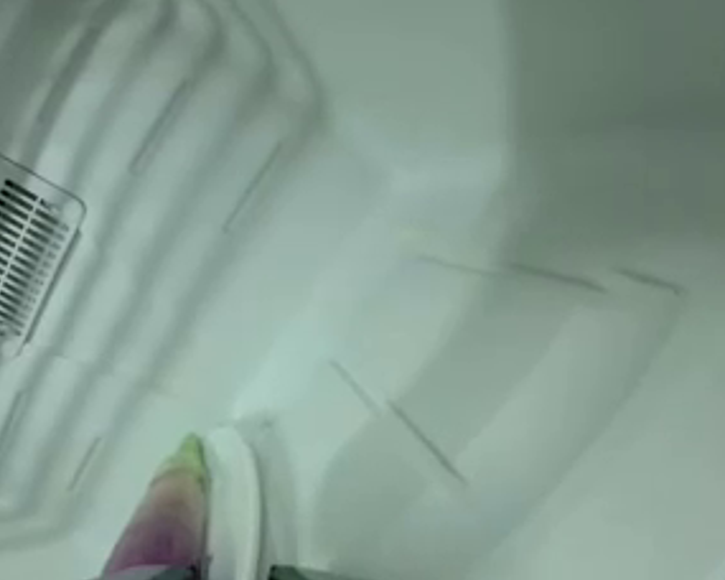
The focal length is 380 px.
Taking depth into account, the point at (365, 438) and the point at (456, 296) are 2.5 inches apart.
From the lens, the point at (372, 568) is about 3.8 inches away.
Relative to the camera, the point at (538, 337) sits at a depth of 4.5 inches.
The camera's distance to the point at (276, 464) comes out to 6.5 inches.
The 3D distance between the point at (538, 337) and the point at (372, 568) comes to 3.3 inches.
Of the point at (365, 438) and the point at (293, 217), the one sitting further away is the point at (293, 217).
